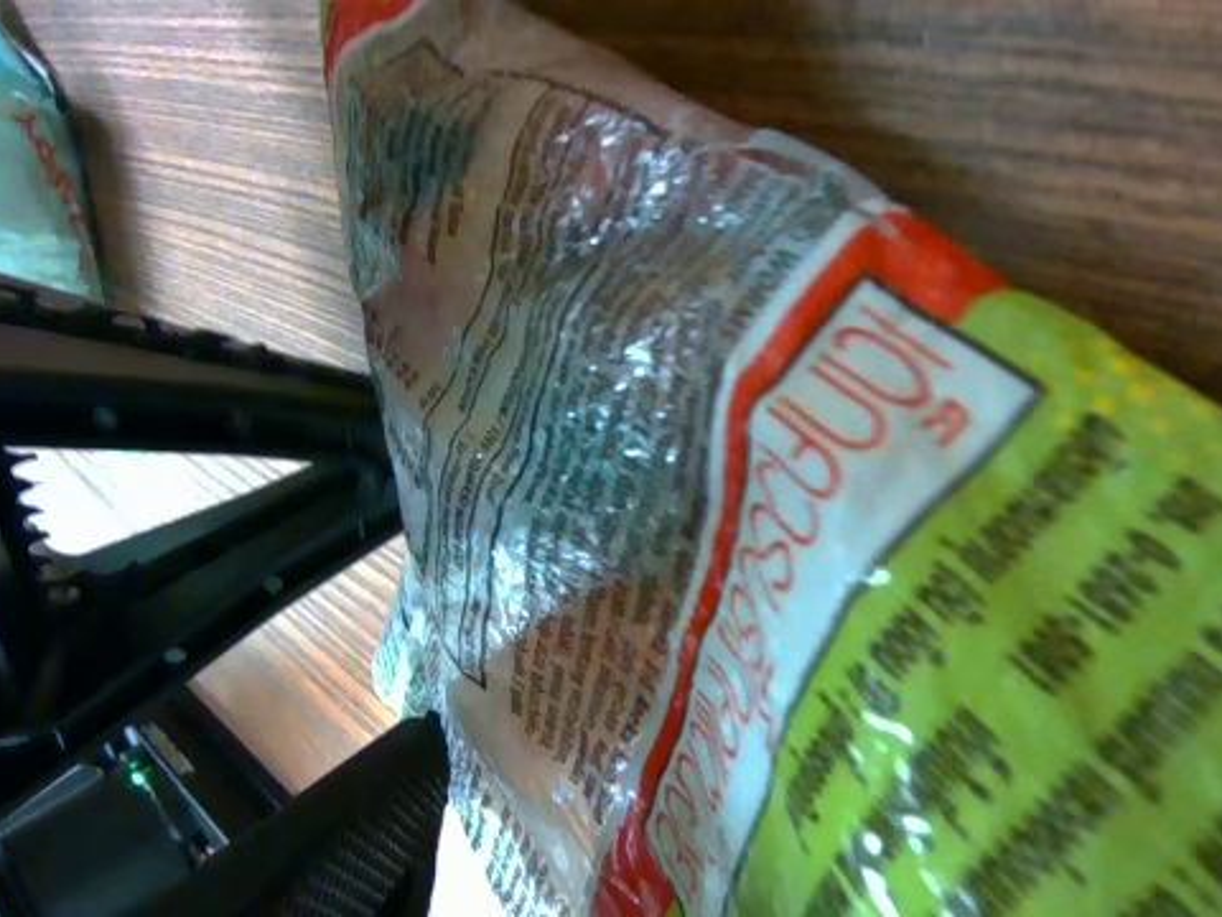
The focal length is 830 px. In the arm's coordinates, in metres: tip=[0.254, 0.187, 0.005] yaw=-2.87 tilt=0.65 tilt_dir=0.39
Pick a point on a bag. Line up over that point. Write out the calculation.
Bag: pixel (912, 589)
Spot straight below the gripper: (698, 759)
Offset right in the picture ~ 0.024 m
Offset up in the picture ~ 0.041 m
Picture right, in the arm's axes = (cos(yaw), sin(yaw)) = (cos(-2.87), sin(-2.87)) = (-0.963, -0.268)
Picture up, in the arm's axes = (-sin(yaw), cos(yaw)) = (0.268, -0.963)
Move = offset right * picture right + offset up * picture up = 0.024 * (-0.963, -0.268) + 0.041 * (0.268, -0.963) = (-0.012, -0.046) m
Target = tip + move = (0.254, 0.187) + (-0.012, -0.046) = (0.242, 0.141) m
Distance to move = sqrt((-0.012)**2 + (-0.046)**2) = 0.048 m
Lined up before moving (within 0.02 m)? 0.048 >= 0.02, so no
